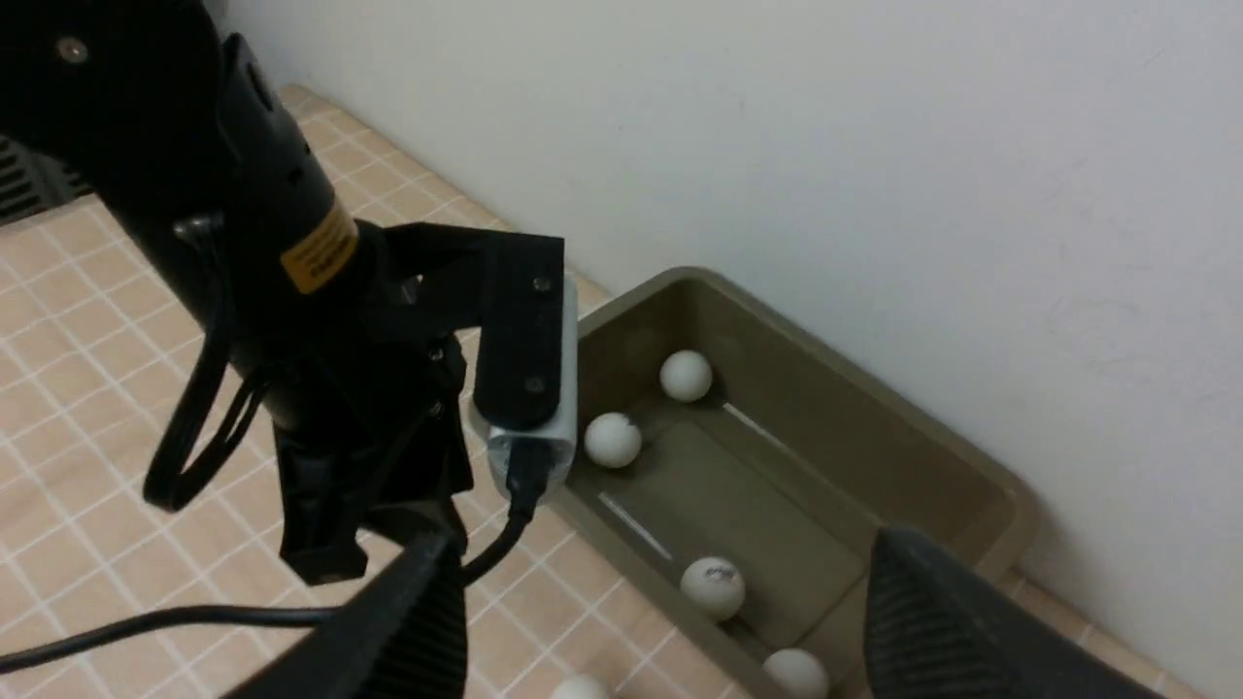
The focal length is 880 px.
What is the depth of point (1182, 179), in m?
0.40
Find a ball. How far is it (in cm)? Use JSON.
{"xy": [714, 585], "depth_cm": 54.5}
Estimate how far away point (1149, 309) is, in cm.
44.5
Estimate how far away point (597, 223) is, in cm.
72.9
